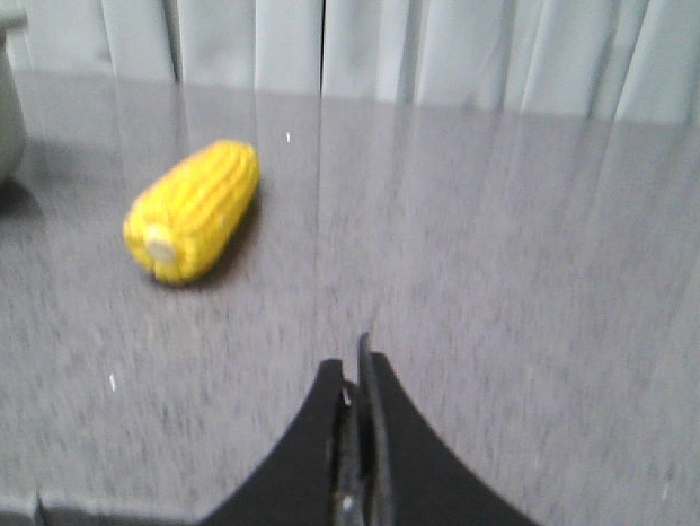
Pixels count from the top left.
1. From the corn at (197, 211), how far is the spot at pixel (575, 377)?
Around 208 millimetres
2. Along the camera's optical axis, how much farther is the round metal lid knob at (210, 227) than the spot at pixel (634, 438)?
I can't see the round metal lid knob here.
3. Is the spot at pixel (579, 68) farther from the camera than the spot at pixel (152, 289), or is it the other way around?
The spot at pixel (579, 68)
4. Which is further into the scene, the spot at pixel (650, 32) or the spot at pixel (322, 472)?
The spot at pixel (650, 32)
